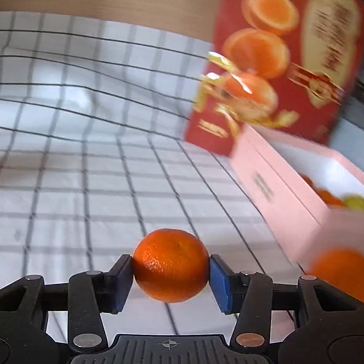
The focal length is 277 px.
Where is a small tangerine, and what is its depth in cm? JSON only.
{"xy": [170, 265], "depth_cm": 13.6}
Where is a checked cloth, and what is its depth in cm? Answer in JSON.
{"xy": [56, 209], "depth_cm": 22.8}
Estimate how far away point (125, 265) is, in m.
0.13
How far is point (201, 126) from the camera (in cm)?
41.4
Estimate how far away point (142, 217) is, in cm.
25.0
